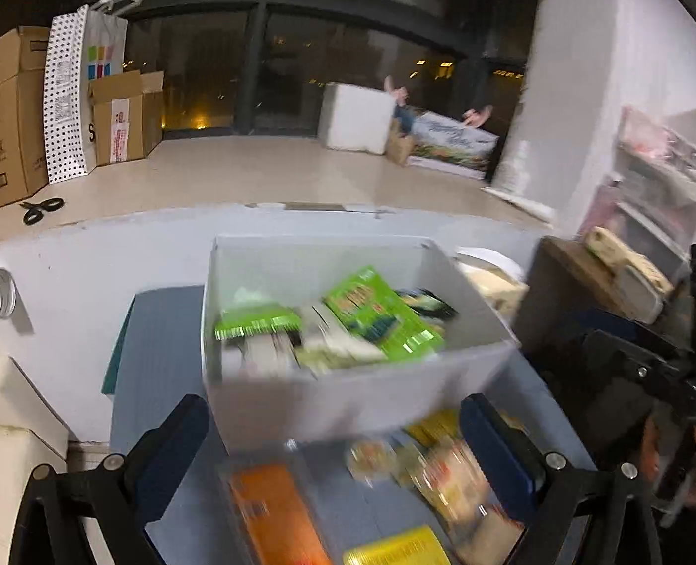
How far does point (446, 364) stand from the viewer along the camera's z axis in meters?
0.24

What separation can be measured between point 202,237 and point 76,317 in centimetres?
28.5

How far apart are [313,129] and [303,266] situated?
67.5cm

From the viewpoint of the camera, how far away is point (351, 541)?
0.20 meters

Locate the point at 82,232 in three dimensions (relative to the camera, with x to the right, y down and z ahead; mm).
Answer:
(-368, -81, 301)

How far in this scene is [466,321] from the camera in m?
0.34

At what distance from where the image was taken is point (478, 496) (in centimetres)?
20.8

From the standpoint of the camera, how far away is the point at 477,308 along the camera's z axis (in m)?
0.33

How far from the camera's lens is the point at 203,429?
0.09 metres

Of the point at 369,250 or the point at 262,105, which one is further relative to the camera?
the point at 262,105

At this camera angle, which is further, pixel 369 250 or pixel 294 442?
pixel 369 250

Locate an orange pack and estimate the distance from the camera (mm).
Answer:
(282,525), 188 mm

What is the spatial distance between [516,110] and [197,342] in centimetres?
99.5

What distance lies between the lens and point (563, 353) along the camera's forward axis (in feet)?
3.37

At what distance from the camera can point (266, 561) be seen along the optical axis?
0.16 m

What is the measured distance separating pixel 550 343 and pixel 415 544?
120.4cm

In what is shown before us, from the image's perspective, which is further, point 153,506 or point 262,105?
point 262,105

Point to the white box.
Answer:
(342, 406)

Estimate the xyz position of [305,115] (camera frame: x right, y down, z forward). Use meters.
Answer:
(-0.127, -0.519, 0.839)
